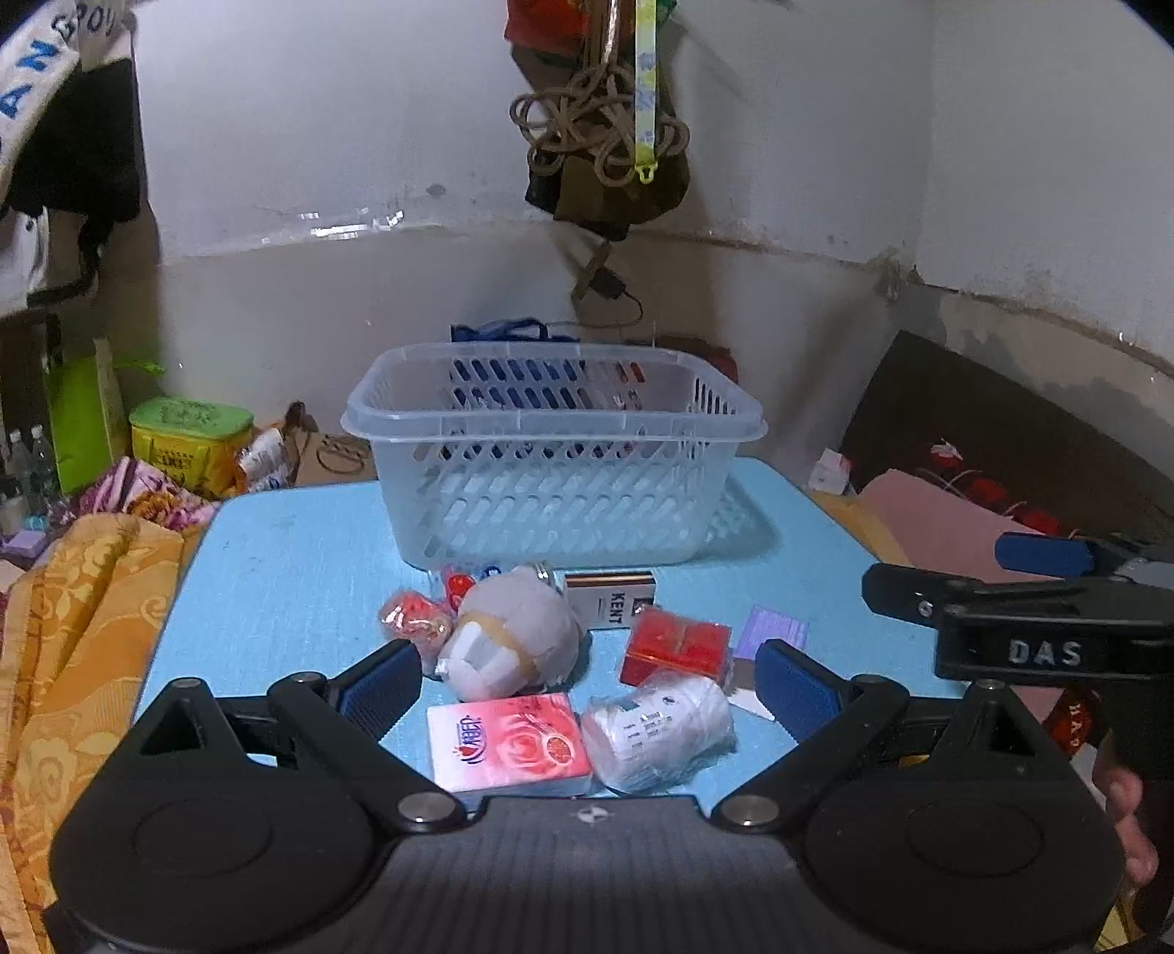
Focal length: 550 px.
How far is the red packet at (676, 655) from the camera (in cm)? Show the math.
True size ~ 5.7 cm
Edges: (628, 643), (725, 667)
Size in the image = sqrt((725 - 628)**2 + (667 - 643)**2) = 100 px
Depth = focal length * true size / size in the image = 550 * 5.7 / 100 = 31.4 cm
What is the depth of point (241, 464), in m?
0.935
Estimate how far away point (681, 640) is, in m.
0.311
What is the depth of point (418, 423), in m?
0.301
